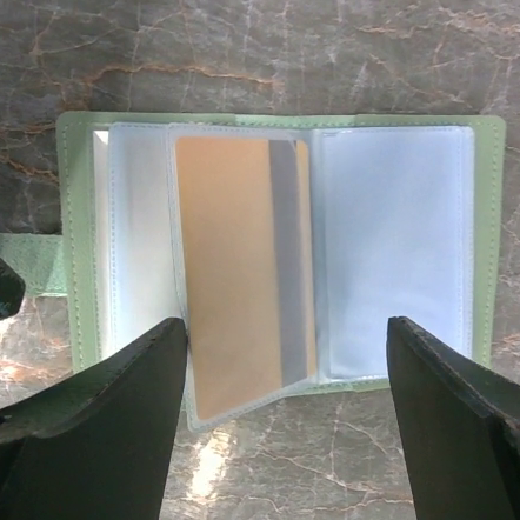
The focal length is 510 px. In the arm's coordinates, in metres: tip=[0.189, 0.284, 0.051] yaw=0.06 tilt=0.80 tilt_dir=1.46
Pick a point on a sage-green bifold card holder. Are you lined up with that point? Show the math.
Sage-green bifold card holder: at (285, 230)
Where the gripper would land if lowered straight down: (275, 313)
Error right in the image ≈ 0.005 m
Error up in the image ≈ 0.028 m
Image right, in the arm's axes = (cos(yaw), sin(yaw)) = (cos(0.06), sin(0.06)) = (0.998, 0.060)
Image up, in the arm's axes = (-sin(yaw), cos(yaw)) = (-0.060, 0.998)
Move = error right * image right + error up * image up = 0.005 * (0.998, 0.060) + 0.028 * (-0.060, 0.998) = (0.003, 0.028) m
New position = tip + move = (0.189, 0.284) + (0.003, 0.028) = (0.192, 0.312) m
Length of the move = sqrt(0.003^2 + 0.028^2) = 0.028 m
Lined up (within 0.02 m)? 0.028 >= 0.02, so no
